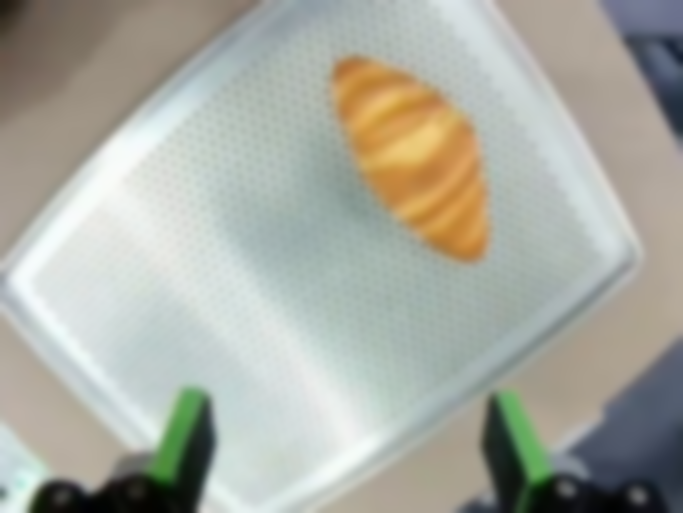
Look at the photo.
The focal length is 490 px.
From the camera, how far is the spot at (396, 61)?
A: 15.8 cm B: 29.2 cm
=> B: 29.2 cm
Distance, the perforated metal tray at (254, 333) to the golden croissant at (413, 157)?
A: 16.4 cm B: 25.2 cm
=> A: 16.4 cm
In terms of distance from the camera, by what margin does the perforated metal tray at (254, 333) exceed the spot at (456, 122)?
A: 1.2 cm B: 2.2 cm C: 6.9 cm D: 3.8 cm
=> C: 6.9 cm
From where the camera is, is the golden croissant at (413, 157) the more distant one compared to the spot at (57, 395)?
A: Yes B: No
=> B: No
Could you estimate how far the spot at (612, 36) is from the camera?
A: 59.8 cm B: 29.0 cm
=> B: 29.0 cm
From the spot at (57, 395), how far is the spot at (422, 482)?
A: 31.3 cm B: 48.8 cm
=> A: 31.3 cm
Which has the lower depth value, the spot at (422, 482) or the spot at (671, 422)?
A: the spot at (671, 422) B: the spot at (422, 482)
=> B: the spot at (422, 482)
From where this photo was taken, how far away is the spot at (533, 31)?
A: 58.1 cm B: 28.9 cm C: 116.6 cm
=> B: 28.9 cm
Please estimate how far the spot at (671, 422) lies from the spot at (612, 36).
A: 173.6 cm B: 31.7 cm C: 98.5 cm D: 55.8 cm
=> A: 173.6 cm
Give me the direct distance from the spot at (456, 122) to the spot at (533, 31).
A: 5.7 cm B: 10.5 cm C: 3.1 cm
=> B: 10.5 cm
